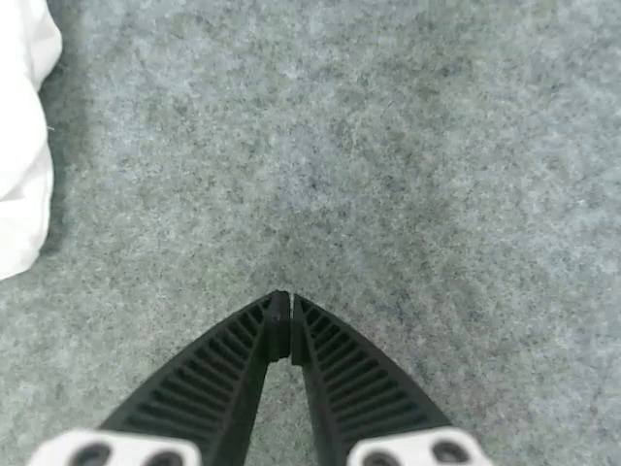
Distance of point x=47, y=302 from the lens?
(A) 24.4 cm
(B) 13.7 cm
(B)
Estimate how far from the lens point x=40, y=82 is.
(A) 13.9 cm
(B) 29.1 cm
(A)
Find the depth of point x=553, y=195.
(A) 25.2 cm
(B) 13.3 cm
(B)
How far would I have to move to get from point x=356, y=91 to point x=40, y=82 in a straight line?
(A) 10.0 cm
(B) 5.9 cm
(A)
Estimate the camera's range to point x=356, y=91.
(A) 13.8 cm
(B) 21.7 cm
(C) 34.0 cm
(A)
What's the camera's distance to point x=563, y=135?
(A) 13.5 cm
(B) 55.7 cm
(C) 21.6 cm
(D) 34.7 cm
(A)
